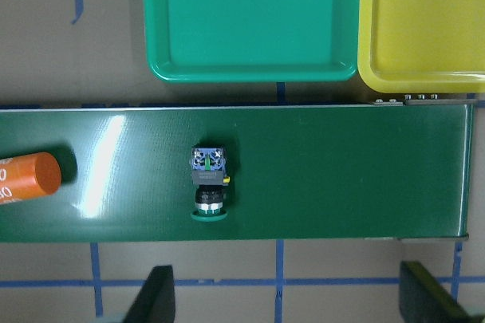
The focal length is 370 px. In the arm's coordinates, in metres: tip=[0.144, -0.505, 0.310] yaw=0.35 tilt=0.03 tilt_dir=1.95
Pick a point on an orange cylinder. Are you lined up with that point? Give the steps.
Orange cylinder: at (30, 175)
Where the gripper would land: (268, 172)
Offset right in the image: about -0.245 m
Offset up in the image: about 0.006 m
Image right, in the arm's axes = (cos(yaw), sin(yaw)) = (cos(0.35), sin(0.35)) = (0.939, 0.343)
Image up, in the arm's axes = (-sin(yaw), cos(yaw)) = (-0.343, 0.939)
Move = offset right * image right + offset up * image up = -0.245 * (0.939, 0.343) + 0.006 * (-0.343, 0.939) = (-0.232, -0.078) m
Goal = tip + move = (0.144, -0.505) + (-0.232, -0.078) = (-0.088, -0.583) m
Length of the move = sqrt((-0.232)^2 + (-0.078)^2) = 0.245 m
Lined up (within 0.02 m)? 0.245 >= 0.02, so no
